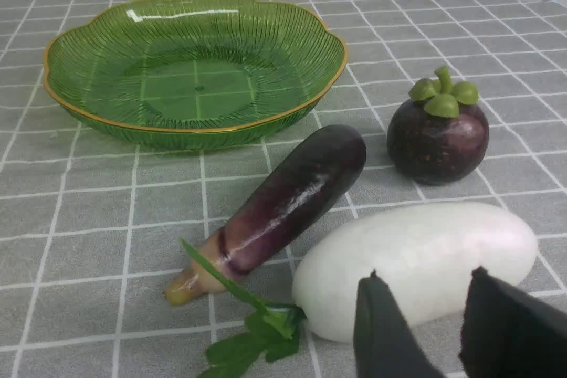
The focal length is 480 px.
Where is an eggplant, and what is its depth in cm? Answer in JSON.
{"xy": [289, 205], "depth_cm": 27.2}
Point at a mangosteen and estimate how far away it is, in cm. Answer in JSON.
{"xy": [438, 134], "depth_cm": 29.8}
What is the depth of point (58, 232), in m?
0.303
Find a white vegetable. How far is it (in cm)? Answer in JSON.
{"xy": [420, 251], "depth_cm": 21.6}
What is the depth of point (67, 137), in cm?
37.9
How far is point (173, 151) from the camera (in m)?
0.361
